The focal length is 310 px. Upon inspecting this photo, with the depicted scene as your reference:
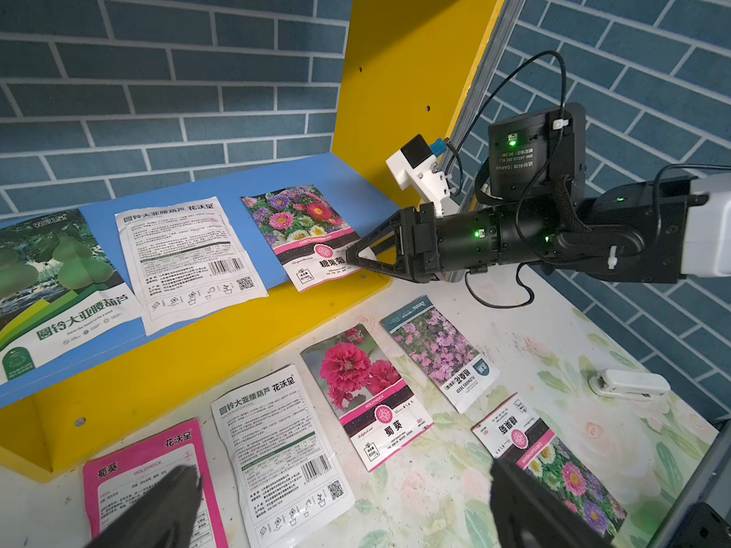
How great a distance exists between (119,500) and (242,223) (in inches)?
11.63

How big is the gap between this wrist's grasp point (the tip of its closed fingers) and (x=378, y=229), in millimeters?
237

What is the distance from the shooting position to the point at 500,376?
1.608 feet

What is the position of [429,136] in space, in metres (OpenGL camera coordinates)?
(0.080, 0.164, -0.413)

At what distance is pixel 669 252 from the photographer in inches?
9.06

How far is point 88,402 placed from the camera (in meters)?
0.314

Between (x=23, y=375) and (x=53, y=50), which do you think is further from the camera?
(x=53, y=50)

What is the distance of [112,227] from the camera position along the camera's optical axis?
31.2 centimetres

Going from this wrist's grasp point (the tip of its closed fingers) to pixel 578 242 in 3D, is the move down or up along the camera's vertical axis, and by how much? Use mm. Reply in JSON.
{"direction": "up", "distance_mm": 78}

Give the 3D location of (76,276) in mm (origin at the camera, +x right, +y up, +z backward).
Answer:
(-263, -2, -261)

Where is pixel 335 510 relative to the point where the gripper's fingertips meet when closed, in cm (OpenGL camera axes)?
(-2.6, -18.4, -22.6)

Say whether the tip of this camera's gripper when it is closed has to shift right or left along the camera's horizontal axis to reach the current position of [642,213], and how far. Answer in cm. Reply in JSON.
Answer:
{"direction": "right", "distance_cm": 19.9}

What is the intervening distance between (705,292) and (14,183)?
1.034 meters

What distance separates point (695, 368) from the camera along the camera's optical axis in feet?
1.878

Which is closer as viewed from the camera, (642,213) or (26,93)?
(642,213)

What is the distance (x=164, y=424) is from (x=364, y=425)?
0.777ft

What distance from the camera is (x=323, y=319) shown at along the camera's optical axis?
469 millimetres

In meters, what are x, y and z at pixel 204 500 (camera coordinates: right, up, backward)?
(-0.166, -0.218, -0.292)

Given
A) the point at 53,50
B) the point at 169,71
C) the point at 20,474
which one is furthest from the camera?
the point at 169,71

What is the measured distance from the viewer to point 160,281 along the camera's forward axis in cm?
27.9

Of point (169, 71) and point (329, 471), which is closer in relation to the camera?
point (329, 471)

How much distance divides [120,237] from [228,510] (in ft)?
0.941

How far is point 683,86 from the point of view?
517 millimetres

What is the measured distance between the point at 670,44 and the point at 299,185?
591mm

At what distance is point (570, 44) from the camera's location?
0.617m

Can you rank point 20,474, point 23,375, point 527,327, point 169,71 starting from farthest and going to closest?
point 527,327, point 169,71, point 20,474, point 23,375

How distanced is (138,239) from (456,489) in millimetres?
445
